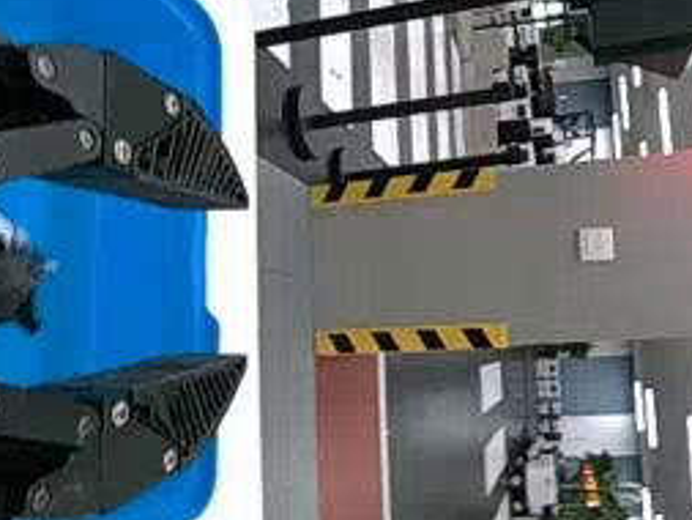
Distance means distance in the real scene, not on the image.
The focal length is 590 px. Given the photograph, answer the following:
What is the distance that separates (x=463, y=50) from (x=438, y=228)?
17.277ft

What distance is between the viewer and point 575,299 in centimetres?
212.0

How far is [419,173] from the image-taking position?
104.95 inches

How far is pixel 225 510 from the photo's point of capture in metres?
0.506

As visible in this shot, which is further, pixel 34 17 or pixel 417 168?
pixel 417 168

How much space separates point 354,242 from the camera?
248.6cm

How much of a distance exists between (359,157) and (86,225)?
288.3 centimetres

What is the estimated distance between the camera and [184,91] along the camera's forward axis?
41.0 cm

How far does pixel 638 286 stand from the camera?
6.704ft

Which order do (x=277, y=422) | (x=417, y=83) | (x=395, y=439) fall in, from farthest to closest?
(x=417, y=83)
(x=395, y=439)
(x=277, y=422)

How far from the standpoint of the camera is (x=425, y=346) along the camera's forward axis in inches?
91.56

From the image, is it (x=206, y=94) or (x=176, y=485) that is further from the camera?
(x=206, y=94)

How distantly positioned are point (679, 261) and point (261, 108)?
1646 mm

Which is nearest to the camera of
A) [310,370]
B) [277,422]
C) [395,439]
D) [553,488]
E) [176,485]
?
[176,485]

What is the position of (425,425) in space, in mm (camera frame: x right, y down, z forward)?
(589, 1221, 4285)

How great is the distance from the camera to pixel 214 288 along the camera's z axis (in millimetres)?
517

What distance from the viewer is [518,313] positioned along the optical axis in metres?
2.194

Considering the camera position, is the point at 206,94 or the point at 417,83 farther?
the point at 417,83

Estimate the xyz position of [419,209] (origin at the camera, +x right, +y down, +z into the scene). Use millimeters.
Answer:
(306, -206, 2404)

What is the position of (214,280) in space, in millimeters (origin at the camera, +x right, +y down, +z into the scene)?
(-107, 18, 519)

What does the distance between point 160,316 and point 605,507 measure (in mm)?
9632

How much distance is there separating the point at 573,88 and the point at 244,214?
10434 mm

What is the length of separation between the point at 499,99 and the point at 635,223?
733 mm
